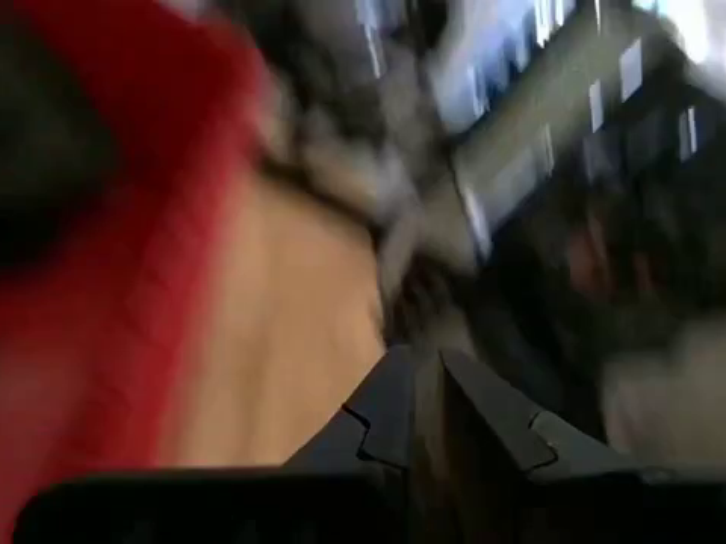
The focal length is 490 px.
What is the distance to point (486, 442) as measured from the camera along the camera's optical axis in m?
0.072

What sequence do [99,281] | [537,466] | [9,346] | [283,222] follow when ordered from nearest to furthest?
[537,466] < [9,346] < [99,281] < [283,222]

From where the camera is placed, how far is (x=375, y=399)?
0.077 m

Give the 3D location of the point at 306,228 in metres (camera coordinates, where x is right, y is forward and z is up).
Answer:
(-0.084, 0.734, 0.064)

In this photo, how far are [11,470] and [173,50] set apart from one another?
1.192 ft

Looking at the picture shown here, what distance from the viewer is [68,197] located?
0.430m

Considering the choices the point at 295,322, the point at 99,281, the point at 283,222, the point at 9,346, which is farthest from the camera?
the point at 283,222

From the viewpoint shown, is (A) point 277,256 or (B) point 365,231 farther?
(B) point 365,231

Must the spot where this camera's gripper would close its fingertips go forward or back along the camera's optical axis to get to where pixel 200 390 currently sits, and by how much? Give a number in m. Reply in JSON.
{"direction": "forward", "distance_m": 0.341}

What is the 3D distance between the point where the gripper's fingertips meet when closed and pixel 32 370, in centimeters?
35.4

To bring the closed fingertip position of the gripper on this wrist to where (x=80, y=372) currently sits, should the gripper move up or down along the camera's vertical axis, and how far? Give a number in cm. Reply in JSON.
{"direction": "down", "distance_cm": 5.6}

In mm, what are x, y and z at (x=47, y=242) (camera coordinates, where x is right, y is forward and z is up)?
(-258, 408, 24)

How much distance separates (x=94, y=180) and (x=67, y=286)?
0.110 m

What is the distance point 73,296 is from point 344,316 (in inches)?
12.67

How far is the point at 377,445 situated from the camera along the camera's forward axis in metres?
0.063

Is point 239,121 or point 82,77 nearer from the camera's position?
point 239,121

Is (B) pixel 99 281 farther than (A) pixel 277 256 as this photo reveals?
No

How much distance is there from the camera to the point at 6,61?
0.400 metres

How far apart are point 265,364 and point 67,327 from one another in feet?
0.609

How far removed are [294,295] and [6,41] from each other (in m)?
0.364

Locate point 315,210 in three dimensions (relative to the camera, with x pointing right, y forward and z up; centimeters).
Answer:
(-7.5, 78.8, 9.8)

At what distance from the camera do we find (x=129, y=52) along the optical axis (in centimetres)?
45.6

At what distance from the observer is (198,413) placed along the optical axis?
0.434 metres

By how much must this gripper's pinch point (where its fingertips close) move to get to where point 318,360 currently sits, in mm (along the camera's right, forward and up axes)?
(-65, 454, -81)

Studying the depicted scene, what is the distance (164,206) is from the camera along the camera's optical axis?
0.539 m

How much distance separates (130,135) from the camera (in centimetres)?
50.1

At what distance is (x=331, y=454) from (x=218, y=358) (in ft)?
1.463
